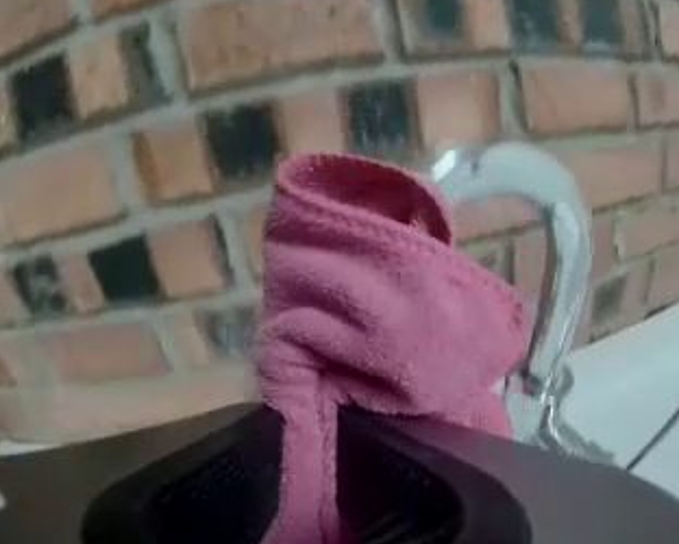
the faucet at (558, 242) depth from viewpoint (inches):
5
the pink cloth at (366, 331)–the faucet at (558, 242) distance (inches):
4
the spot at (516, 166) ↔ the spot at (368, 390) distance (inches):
4
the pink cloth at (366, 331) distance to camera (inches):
3
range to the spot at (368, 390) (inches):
4
